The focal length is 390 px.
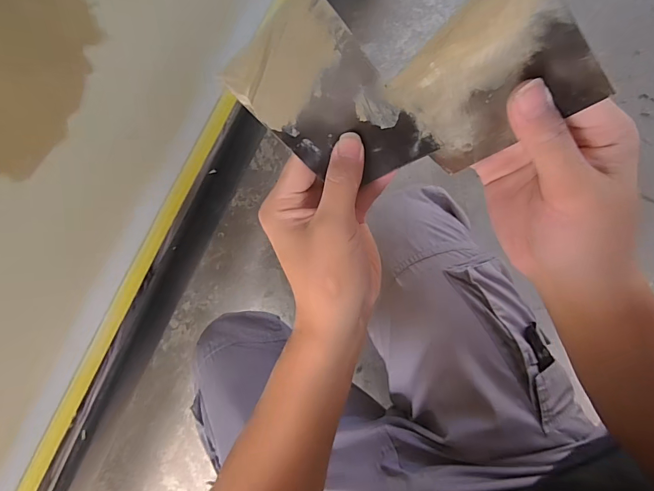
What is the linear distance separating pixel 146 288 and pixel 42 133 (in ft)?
0.709

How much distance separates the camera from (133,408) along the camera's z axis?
827 mm

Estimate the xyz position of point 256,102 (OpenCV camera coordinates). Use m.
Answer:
(-0.041, -0.086, 0.226)

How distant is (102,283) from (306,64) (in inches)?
11.01

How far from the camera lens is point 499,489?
1.387 ft

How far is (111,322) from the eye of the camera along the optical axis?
15.58 inches

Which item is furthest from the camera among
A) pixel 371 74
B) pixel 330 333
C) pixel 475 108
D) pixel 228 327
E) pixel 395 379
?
pixel 228 327

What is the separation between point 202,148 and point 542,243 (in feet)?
1.098

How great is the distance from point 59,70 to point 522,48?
0.246 meters

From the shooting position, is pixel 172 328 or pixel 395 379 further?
pixel 172 328

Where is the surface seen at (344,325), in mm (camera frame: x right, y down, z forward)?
(12, 50, 260)

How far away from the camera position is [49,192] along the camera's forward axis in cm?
25.1

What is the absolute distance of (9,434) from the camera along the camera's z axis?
344mm

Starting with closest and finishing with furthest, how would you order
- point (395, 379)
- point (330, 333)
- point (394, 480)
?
1. point (330, 333)
2. point (394, 480)
3. point (395, 379)

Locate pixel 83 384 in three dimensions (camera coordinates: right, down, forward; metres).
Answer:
(-0.228, 0.128, 0.392)

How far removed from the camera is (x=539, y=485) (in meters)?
0.412

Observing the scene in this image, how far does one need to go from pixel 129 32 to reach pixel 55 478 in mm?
404

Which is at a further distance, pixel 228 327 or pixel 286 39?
pixel 228 327

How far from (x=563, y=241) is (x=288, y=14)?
0.625ft

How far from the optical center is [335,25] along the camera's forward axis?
214 millimetres

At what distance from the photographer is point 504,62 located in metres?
0.174

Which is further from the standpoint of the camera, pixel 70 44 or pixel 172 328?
pixel 172 328

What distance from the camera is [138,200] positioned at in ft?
1.177
